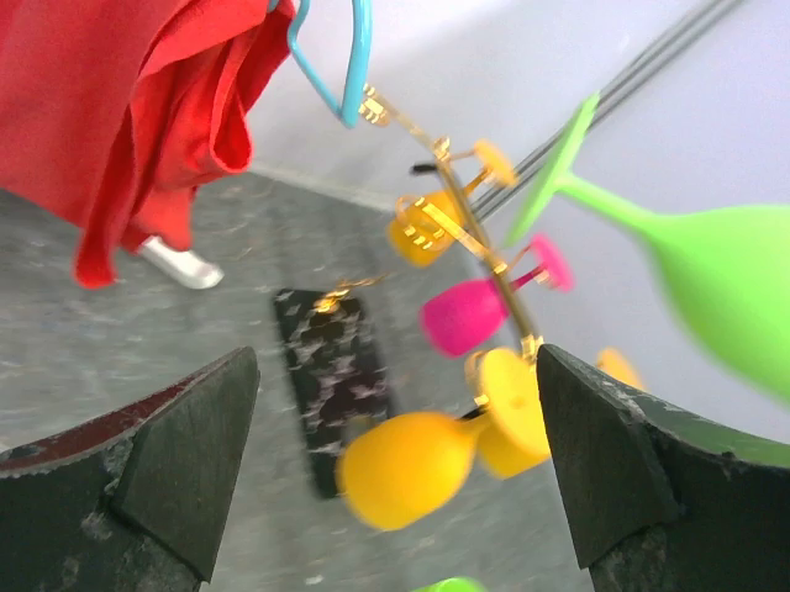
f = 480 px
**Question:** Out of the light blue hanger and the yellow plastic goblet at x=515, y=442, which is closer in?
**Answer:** the light blue hanger

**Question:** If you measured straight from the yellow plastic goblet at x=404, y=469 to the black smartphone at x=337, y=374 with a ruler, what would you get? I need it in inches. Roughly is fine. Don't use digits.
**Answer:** ten inches

